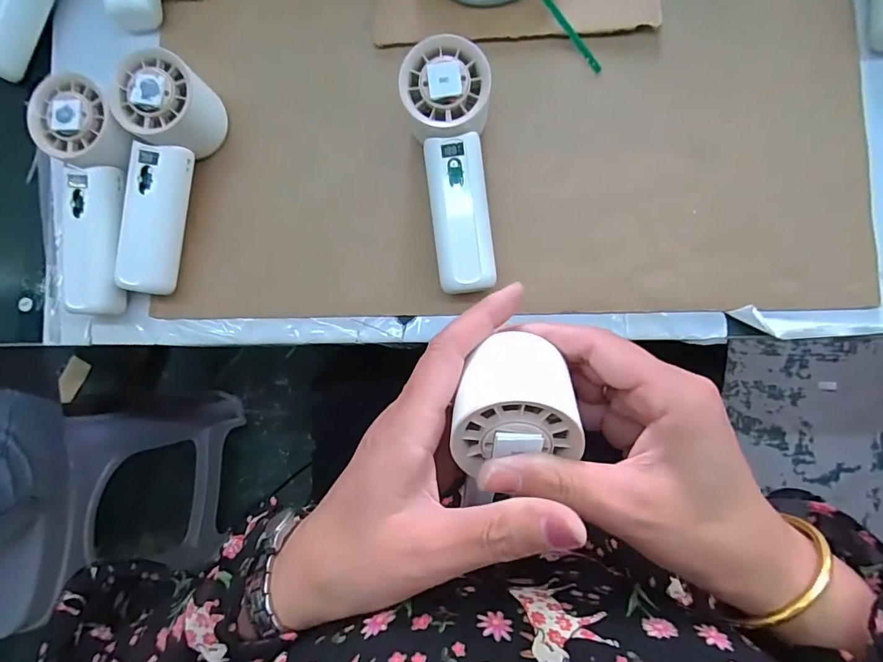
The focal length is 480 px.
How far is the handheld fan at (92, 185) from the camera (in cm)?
33.7
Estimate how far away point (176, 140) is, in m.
0.31
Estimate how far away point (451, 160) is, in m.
0.29
